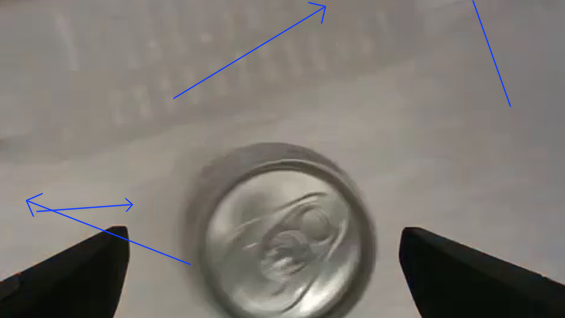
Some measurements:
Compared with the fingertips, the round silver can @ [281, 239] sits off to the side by 2.2 centimetres to the right.
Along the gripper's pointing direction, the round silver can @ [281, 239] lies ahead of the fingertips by 11.0 centimetres.
